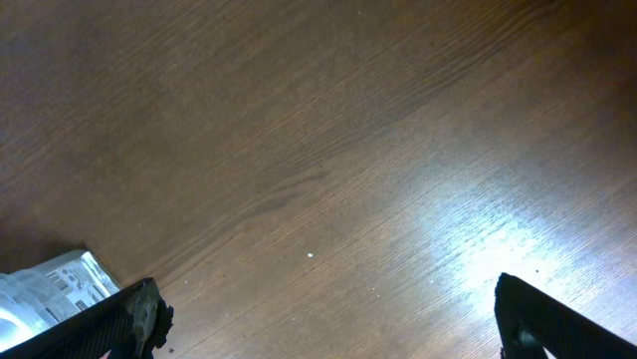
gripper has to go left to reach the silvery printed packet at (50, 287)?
yes
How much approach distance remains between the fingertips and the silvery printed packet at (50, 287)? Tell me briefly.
About 12.5 cm along the axis.
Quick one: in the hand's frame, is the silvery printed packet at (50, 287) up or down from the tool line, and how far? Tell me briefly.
You'd move 11.6 cm down.
